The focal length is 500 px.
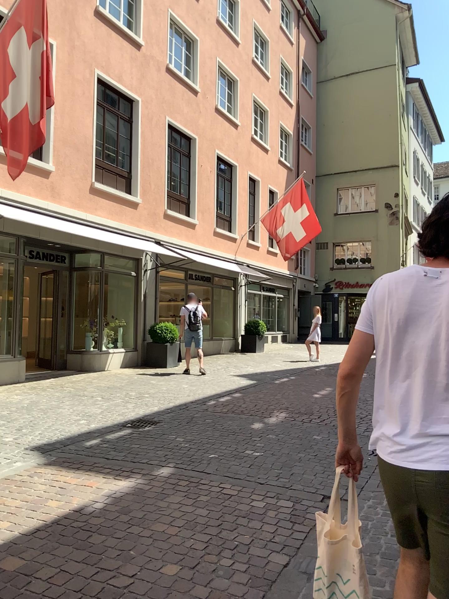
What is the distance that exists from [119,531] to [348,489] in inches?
74.6

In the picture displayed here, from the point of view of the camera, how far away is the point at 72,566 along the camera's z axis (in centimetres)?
265

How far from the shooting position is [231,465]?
4414mm

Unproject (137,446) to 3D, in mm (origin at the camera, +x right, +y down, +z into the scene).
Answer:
(-862, 1469, 4918)

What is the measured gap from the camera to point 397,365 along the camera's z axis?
1.46m

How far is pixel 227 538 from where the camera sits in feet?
10.0

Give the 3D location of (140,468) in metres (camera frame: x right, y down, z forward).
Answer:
(-0.73, 1.46, 4.28)

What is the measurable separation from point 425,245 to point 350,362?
426 millimetres

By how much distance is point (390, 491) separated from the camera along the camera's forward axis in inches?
57.1

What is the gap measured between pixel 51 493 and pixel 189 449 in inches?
60.3

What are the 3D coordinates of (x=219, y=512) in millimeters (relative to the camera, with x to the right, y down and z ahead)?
(-39, 1469, 3416)

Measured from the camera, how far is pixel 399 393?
1447 mm

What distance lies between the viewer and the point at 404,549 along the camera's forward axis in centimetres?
155

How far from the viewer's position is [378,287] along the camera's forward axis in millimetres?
1531

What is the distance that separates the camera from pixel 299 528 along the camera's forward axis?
10.6 ft
